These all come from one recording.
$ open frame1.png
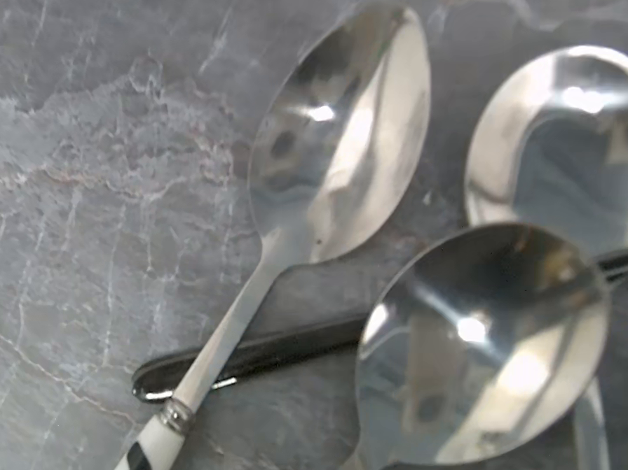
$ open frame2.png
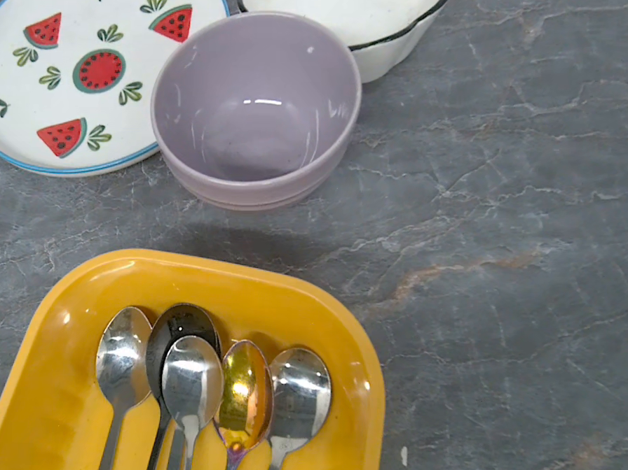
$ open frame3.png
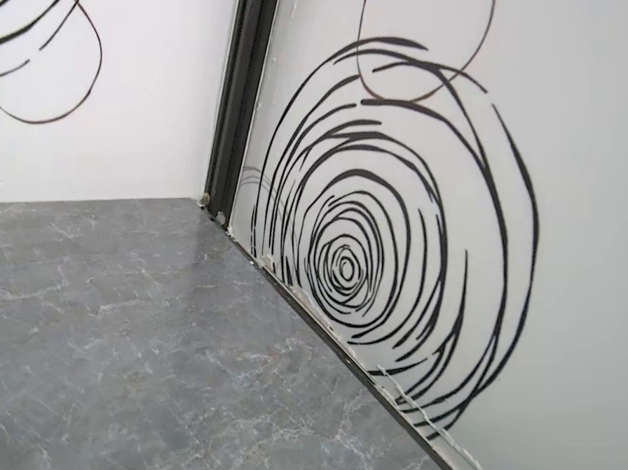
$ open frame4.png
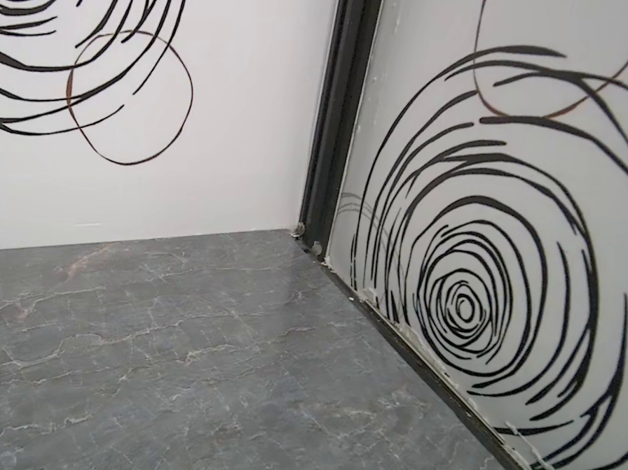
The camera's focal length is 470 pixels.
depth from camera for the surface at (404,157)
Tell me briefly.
The depth is 474 millimetres.

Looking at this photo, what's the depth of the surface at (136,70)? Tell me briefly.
Looks like 444 millimetres.

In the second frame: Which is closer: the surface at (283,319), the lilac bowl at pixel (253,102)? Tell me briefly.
the surface at (283,319)

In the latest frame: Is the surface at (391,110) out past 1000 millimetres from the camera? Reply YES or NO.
NO

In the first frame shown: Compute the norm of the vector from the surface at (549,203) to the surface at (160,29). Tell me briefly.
The distance is about 109 millimetres.

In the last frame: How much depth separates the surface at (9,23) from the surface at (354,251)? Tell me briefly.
Around 162 millimetres, I think.

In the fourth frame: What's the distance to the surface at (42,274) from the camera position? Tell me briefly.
Depth: 372 millimetres.

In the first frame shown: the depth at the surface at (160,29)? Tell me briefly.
Somewhere near 140 millimetres.

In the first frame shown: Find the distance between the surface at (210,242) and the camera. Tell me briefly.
Maybe 124 millimetres.

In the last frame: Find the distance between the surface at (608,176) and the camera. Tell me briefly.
Maybe 323 millimetres.

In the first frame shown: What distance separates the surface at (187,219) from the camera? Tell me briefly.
Looks like 126 millimetres.

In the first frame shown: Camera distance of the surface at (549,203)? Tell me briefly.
Its depth is about 118 millimetres.

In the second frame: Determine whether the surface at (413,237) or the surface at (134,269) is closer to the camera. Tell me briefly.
The surface at (134,269), it seems.

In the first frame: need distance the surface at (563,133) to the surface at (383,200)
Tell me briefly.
Estimated: 38 millimetres.

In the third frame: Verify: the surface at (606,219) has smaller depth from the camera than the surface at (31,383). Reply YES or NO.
NO

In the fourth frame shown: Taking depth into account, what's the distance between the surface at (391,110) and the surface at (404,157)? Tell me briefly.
About 46 millimetres.

